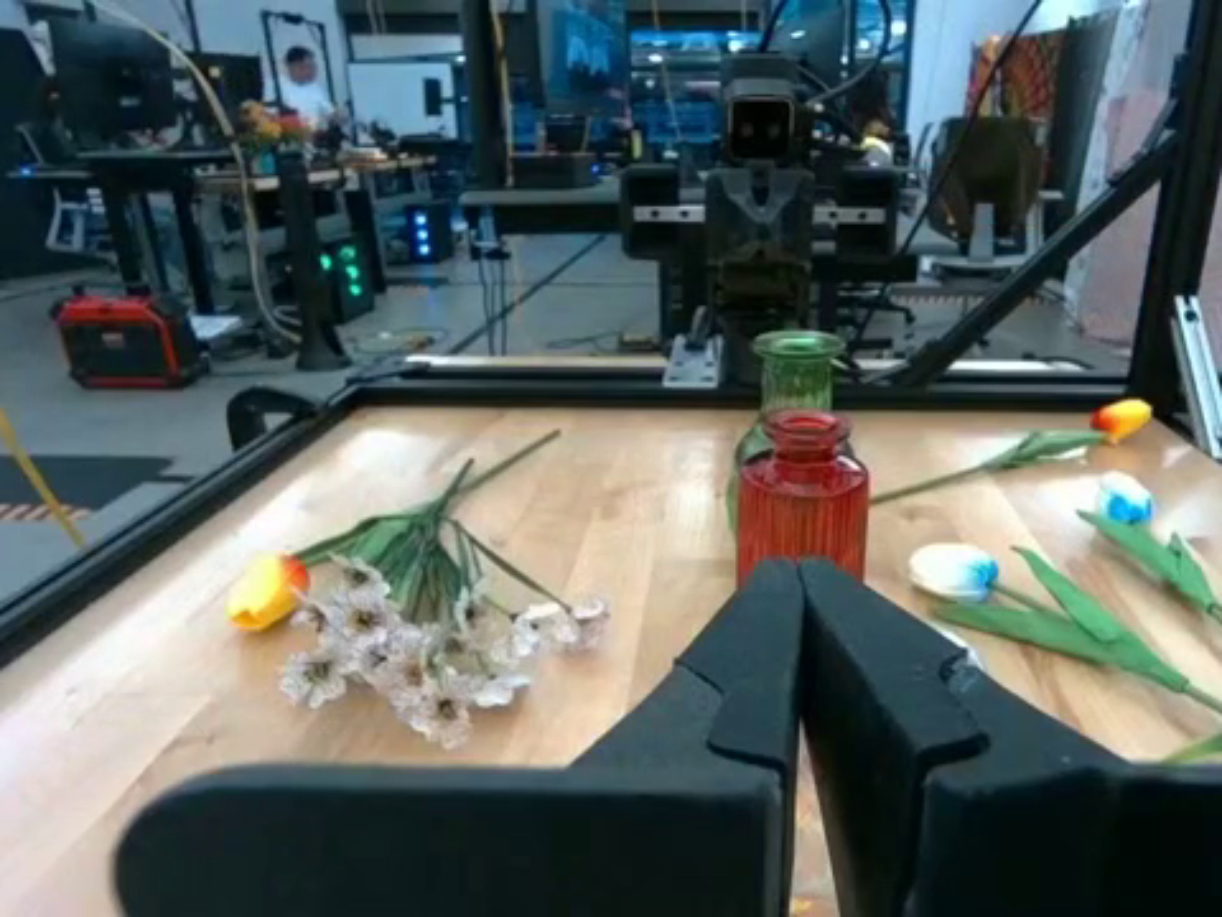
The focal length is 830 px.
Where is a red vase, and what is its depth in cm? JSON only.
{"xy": [805, 485], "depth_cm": 31.5}
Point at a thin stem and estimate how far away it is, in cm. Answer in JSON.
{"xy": [1190, 691], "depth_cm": 36.6}
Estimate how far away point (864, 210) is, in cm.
57.2
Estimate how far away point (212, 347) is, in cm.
437.9
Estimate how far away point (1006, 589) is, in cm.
45.2
